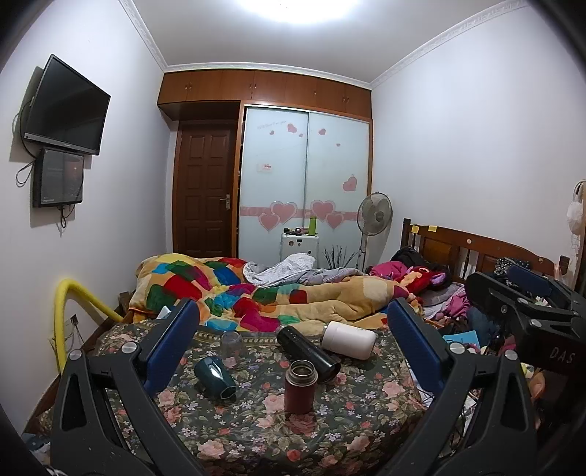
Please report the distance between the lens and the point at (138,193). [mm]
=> ~1854 mm.
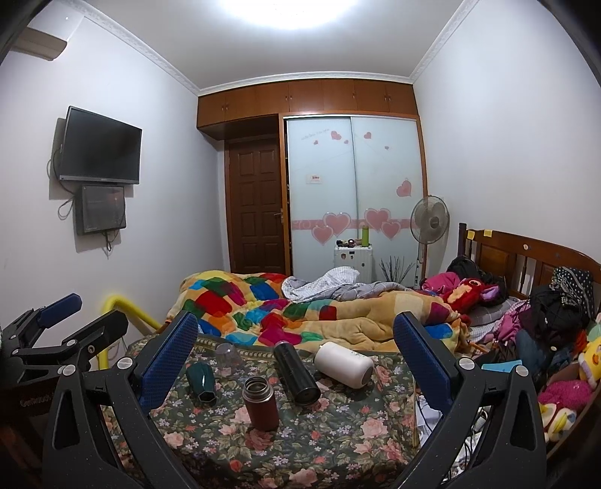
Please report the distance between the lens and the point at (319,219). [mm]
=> ~2374 mm.
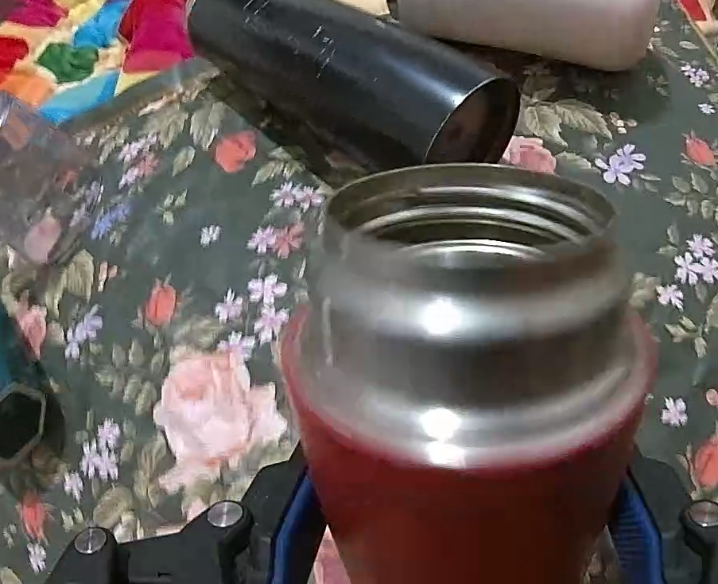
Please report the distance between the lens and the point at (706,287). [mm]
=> ~167 mm.
